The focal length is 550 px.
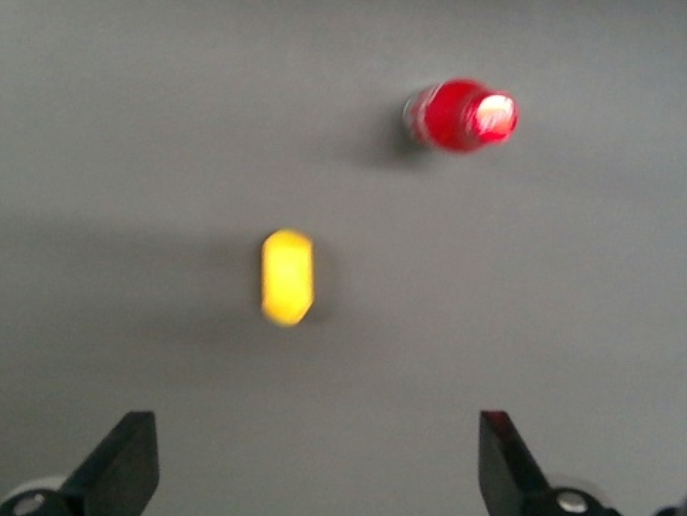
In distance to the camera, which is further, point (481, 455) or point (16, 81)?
point (16, 81)

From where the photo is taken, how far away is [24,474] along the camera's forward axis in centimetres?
52.7

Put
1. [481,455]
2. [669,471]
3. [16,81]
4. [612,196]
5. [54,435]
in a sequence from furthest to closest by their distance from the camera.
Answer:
[669,471]
[54,435]
[612,196]
[16,81]
[481,455]

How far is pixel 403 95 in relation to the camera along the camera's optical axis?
452 mm

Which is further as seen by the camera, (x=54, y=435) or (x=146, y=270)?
(x=54, y=435)

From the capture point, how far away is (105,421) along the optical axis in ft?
1.693

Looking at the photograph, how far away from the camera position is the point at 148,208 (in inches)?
18.35

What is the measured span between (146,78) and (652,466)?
1.991ft

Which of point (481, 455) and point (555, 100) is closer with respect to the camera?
point (481, 455)

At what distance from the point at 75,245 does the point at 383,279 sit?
27.0 centimetres

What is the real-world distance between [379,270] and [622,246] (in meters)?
0.224

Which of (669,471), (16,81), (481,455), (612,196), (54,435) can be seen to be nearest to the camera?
(481,455)

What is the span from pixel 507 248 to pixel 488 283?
0.036m

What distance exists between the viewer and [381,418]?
0.528 meters

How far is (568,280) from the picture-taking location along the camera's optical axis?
50.2 cm

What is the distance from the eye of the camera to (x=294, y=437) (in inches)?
20.84

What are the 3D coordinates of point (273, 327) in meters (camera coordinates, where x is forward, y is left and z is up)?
(0.499, 0.064, -0.063)

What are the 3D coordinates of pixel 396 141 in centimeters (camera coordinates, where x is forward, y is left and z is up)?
(46.1, -4.5, 9.9)

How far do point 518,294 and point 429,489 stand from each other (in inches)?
8.51

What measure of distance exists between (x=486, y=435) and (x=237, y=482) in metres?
0.461

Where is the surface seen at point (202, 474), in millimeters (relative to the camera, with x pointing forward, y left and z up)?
(535, 136, -208)

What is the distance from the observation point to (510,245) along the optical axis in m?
0.490

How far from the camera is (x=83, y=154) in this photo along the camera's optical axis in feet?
1.482
